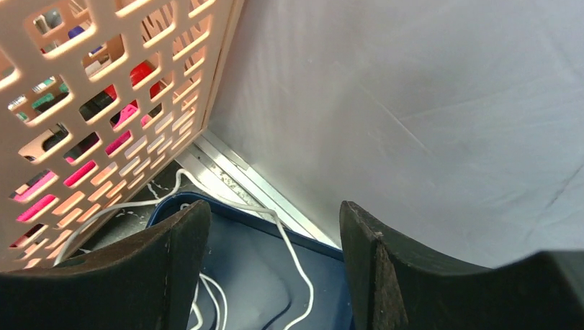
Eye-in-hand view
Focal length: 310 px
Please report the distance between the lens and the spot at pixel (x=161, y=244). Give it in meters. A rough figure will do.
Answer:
roughly 0.09 meters
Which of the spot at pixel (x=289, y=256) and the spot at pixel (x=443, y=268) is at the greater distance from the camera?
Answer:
the spot at pixel (x=289, y=256)
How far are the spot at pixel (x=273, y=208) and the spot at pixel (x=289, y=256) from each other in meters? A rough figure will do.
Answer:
roughly 0.05 meters
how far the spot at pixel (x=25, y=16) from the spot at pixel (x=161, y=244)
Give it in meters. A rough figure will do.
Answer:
roughly 0.06 meters
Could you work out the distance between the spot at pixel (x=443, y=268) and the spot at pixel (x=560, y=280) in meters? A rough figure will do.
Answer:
roughly 0.03 meters
